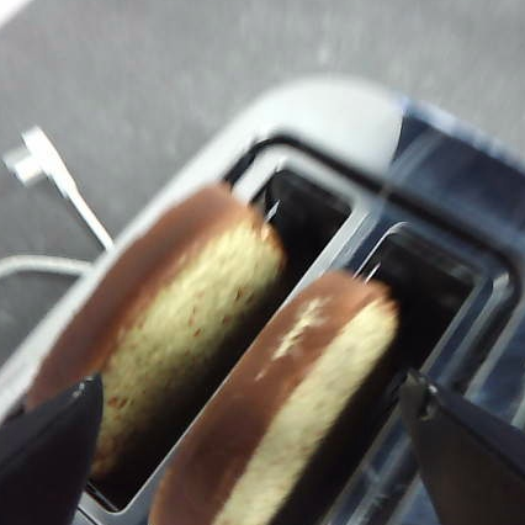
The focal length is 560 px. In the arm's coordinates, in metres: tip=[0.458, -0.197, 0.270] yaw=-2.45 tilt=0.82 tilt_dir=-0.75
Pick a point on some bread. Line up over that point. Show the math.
Bread: pixel (245, 452)
Where the gripper would land: (273, 437)
Gap right in the image ≈ -0.007 m
Gap up in the image ≈ -0.004 m
Image right, in the arm's axes = (cos(yaw), sin(yaw)) = (cos(-2.45), sin(-2.45)) = (-0.770, -0.638)
Image up, in the arm's axes = (-sin(yaw), cos(yaw)) = (0.638, -0.770)
Move = gap right · image right + gap up · image up = -0.007 · (-0.770, -0.638) + (-0.004) · (0.638, -0.770) = (0.003, 0.008) m
Target = tip + move = (0.458, -0.197) + (0.003, 0.008) = (0.461, -0.189) m
Length of the move = √(0.003² + 0.008²) = 0.009 m
Lined up to begin with (within 0.02 m)? 0.009 < 0.02, so yes
